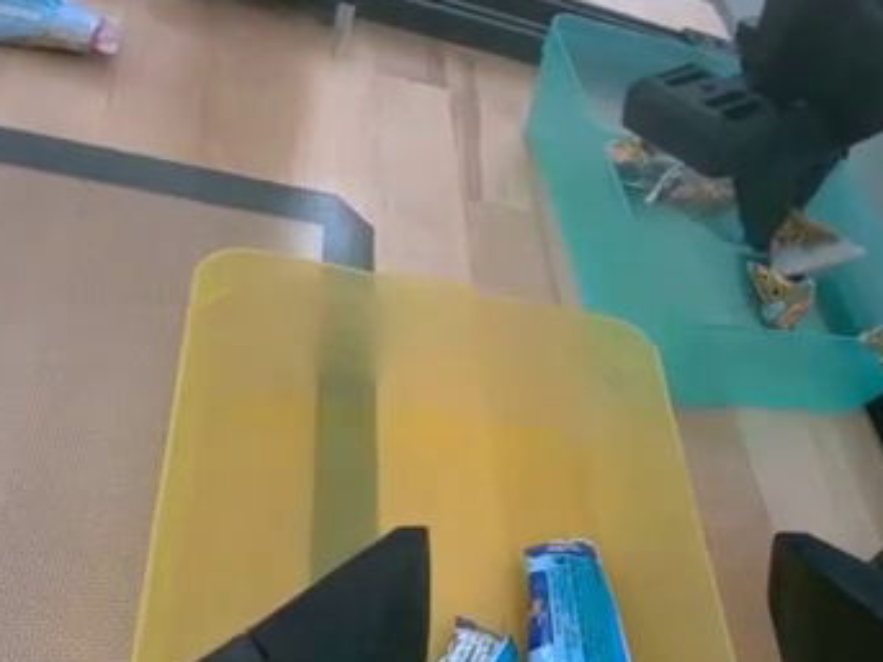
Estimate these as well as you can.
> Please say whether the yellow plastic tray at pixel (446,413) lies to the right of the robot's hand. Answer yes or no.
No
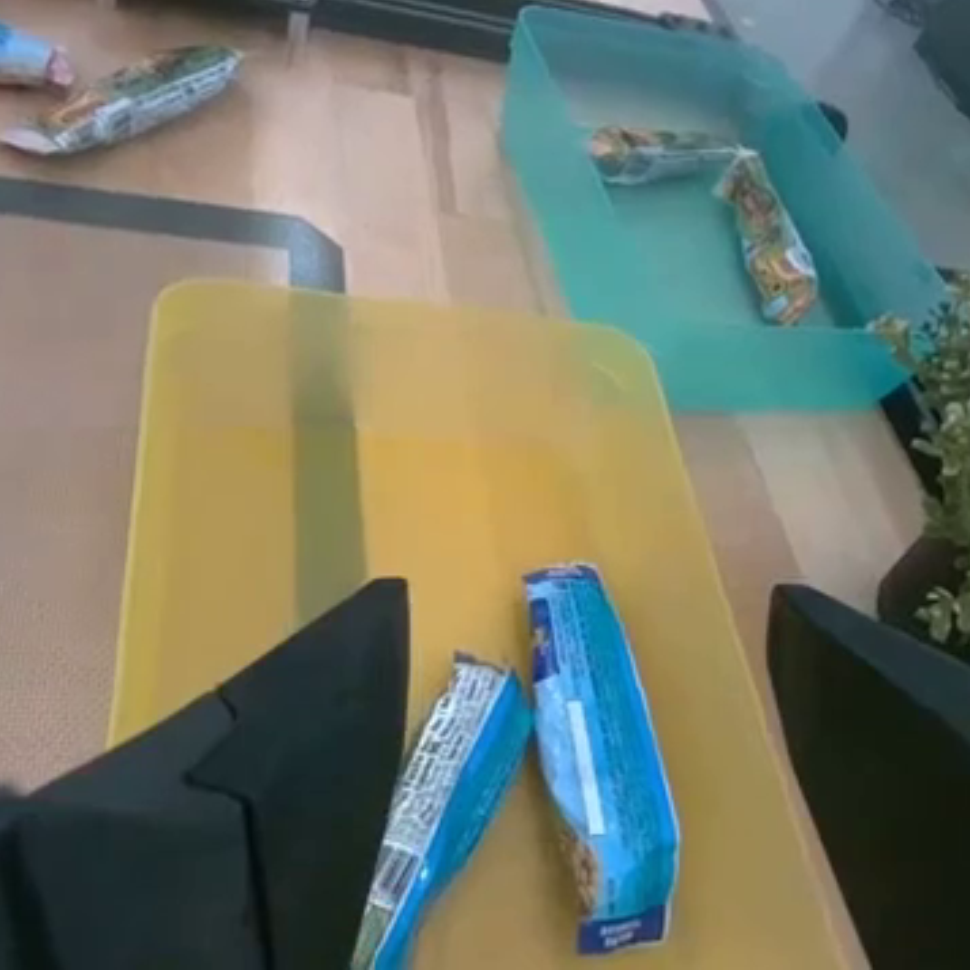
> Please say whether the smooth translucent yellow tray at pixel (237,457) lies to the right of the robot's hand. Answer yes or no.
No
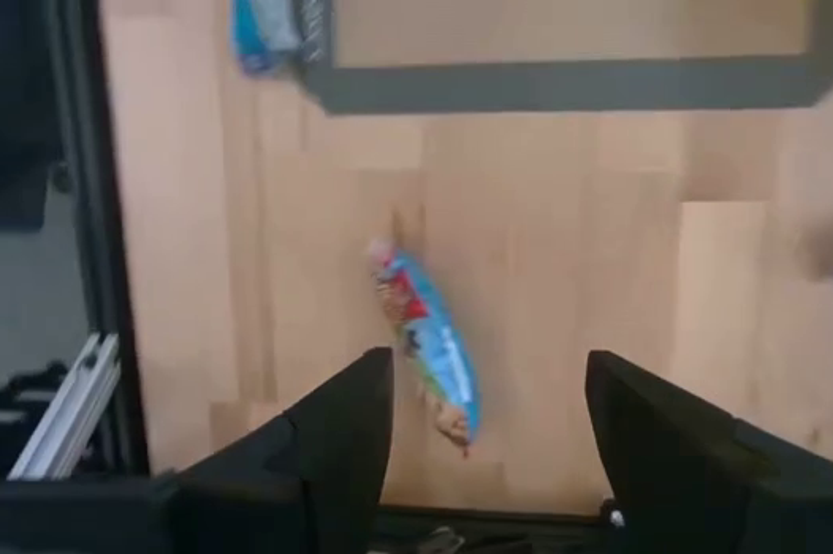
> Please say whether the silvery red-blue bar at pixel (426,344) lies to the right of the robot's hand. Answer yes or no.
No
